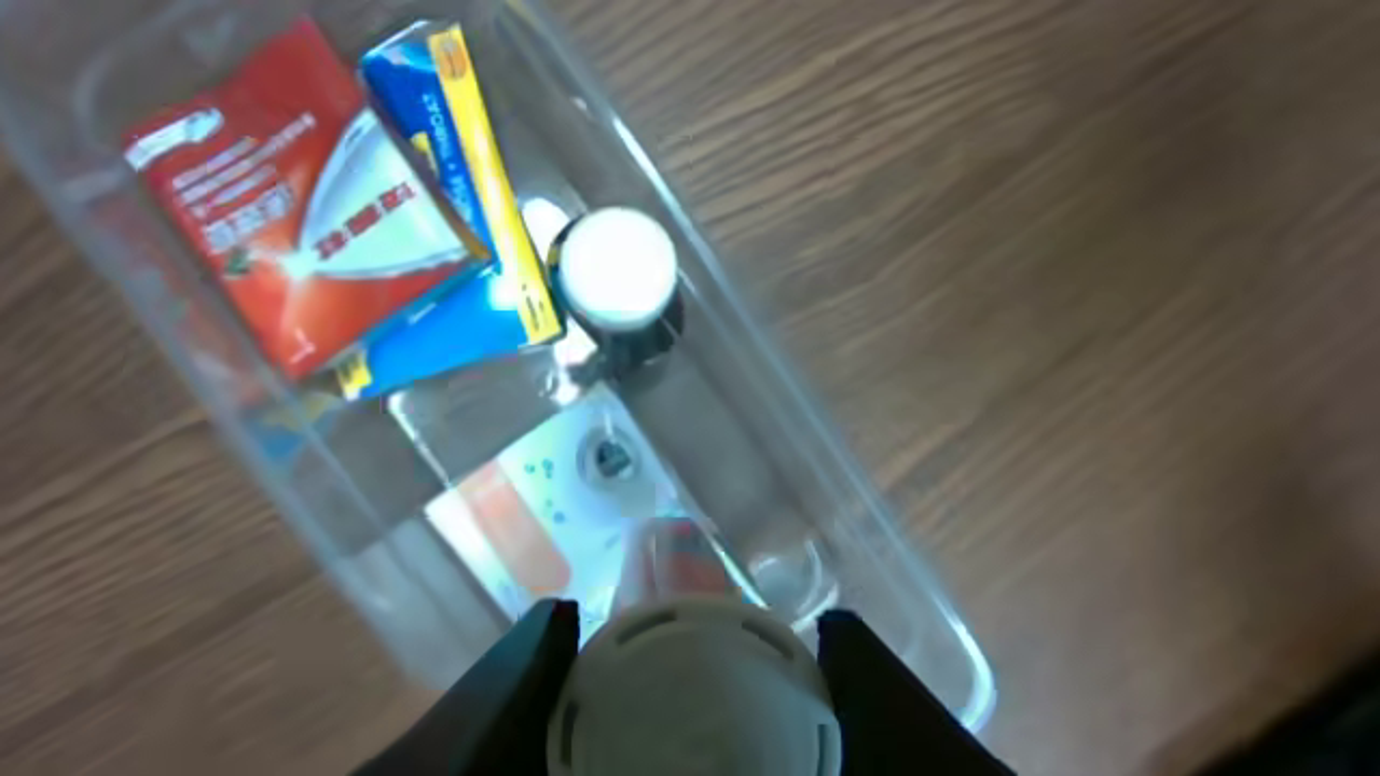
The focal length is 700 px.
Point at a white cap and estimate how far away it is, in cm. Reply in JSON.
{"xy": [615, 270], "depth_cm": 17.3}
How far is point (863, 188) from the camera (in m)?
0.299
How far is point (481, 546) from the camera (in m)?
0.248
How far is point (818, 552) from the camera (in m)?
0.303
